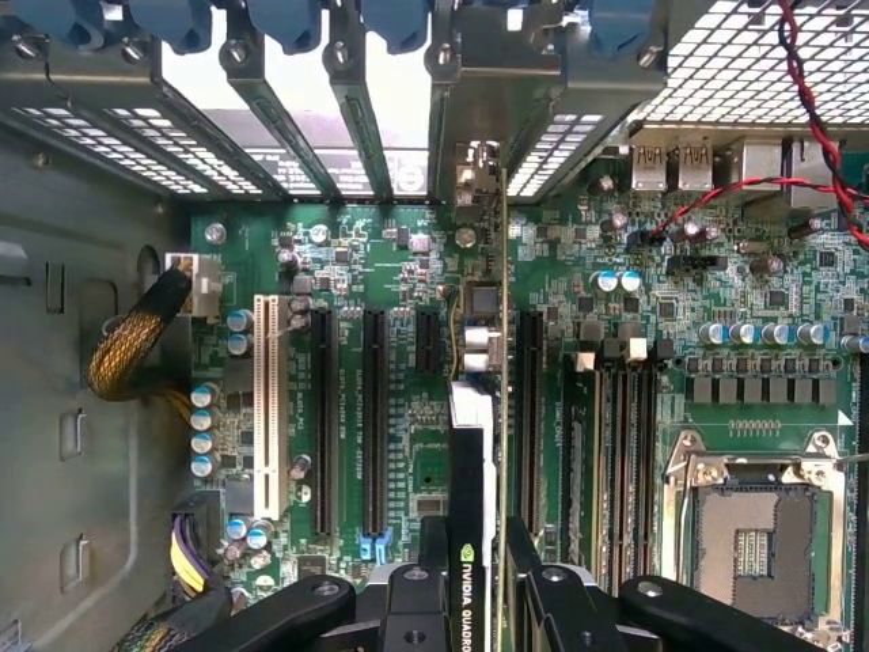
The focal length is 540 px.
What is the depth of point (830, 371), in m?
0.22
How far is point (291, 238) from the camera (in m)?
0.21
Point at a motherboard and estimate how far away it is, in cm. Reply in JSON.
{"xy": [686, 372], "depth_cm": 21.9}
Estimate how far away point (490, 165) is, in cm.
14.9
